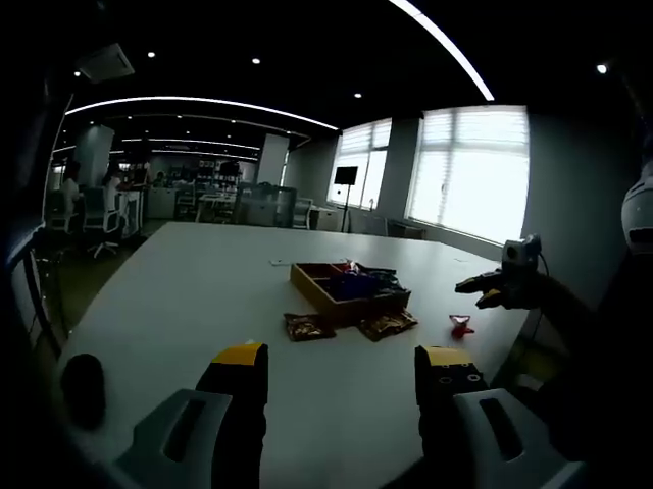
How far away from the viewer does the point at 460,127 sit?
2238 mm

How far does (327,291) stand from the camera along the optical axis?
40.5 cm

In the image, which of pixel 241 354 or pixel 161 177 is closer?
pixel 241 354

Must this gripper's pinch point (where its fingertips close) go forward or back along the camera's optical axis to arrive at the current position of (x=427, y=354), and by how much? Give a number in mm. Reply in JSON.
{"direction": "back", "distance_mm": 33}

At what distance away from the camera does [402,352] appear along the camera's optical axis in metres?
0.30

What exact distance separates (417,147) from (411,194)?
75.3 centimetres

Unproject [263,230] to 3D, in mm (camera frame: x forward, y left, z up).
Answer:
(1046, 382, 88)

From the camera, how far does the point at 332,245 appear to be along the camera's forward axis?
39.56 inches

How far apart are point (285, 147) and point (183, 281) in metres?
5.72

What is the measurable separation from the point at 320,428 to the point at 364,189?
3936mm

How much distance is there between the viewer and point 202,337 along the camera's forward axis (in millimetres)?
239

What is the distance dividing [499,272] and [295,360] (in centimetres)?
40.6

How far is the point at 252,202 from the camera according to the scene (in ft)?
4.52

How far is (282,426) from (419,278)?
2.187 feet

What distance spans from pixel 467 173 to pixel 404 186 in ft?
3.40

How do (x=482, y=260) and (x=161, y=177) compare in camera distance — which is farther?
(x=161, y=177)

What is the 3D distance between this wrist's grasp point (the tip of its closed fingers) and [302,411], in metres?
0.13

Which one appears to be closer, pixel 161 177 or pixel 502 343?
pixel 502 343

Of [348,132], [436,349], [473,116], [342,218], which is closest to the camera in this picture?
[436,349]

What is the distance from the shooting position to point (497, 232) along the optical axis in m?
1.94

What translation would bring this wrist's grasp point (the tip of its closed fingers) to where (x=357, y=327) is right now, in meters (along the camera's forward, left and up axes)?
(0.237, -0.036, -0.091)

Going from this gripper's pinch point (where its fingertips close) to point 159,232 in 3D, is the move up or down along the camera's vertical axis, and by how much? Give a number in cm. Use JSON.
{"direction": "up", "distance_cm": 11.3}

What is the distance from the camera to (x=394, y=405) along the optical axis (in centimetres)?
19.4

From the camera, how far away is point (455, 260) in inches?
47.43

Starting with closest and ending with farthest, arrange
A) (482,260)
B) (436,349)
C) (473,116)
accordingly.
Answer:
(436,349)
(482,260)
(473,116)

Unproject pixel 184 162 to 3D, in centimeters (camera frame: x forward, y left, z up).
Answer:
(463.0, 446.4, 247.5)

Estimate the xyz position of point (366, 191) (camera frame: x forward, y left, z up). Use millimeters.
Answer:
(3811, -516, 1046)
